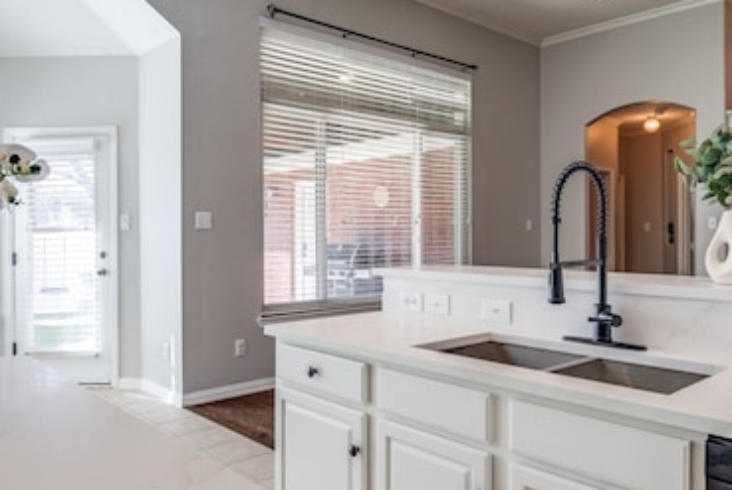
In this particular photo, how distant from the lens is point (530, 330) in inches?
82.7

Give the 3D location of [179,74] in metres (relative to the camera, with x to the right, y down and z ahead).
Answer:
(-1.24, -1.13, 3.88)

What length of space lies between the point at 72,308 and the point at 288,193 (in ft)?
6.33

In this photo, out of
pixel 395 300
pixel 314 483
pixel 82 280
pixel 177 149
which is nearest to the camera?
pixel 314 483

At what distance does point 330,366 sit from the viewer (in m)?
1.91

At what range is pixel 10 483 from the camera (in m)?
0.85

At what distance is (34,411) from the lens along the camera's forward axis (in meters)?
1.18

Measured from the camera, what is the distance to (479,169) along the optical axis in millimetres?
6130

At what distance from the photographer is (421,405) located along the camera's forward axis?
165 cm

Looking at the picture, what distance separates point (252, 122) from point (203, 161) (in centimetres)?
51

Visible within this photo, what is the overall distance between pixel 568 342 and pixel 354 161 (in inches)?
131

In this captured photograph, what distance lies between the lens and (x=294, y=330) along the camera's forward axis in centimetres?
206

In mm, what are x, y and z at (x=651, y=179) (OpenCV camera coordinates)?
(4034, -940, 8649)

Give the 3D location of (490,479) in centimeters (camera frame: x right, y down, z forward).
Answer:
(30, 57, 150)

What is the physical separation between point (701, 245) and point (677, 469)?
5.18 meters

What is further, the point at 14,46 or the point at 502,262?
the point at 502,262

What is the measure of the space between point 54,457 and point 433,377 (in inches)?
37.6

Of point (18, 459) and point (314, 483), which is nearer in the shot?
point (18, 459)

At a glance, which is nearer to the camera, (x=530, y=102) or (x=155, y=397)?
(x=155, y=397)

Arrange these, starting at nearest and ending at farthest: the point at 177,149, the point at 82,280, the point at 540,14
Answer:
the point at 177,149
the point at 82,280
the point at 540,14

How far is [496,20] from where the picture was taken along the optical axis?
622 cm

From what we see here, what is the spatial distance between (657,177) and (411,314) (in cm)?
735

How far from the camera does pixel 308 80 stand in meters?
4.66
